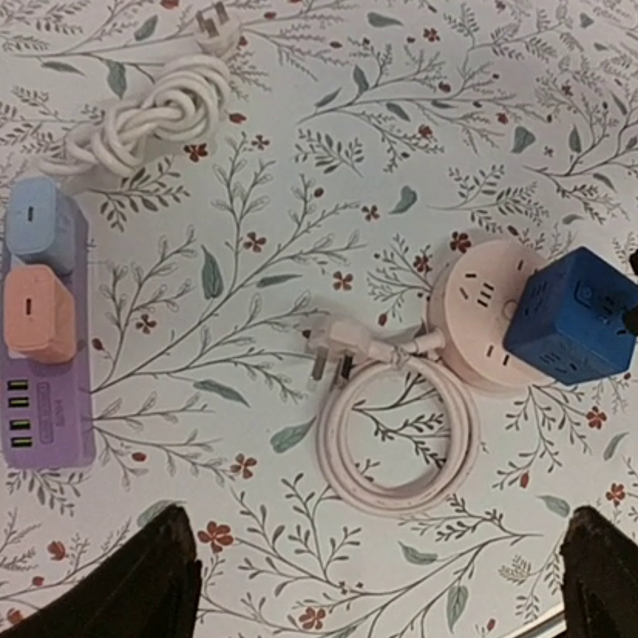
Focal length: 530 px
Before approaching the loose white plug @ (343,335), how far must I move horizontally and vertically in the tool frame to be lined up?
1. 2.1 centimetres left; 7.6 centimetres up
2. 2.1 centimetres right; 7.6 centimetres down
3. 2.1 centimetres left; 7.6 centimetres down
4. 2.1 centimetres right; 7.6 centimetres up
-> 3
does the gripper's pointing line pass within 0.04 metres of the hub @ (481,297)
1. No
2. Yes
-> 1
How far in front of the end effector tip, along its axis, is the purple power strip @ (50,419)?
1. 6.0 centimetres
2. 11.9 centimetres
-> 2
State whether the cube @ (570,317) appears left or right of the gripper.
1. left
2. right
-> 2
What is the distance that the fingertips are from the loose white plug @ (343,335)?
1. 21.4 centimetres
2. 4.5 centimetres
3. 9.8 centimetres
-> 1
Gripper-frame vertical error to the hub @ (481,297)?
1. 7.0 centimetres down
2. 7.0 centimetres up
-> 1
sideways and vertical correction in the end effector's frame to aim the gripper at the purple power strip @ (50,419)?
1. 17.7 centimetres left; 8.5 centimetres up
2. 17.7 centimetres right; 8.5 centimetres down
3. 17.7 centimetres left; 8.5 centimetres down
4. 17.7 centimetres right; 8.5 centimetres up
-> 3
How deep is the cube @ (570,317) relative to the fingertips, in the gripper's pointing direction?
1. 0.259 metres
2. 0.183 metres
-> 2
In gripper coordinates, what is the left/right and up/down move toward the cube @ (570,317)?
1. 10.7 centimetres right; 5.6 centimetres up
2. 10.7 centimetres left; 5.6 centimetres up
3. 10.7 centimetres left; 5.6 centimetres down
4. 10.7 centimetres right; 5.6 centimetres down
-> 4
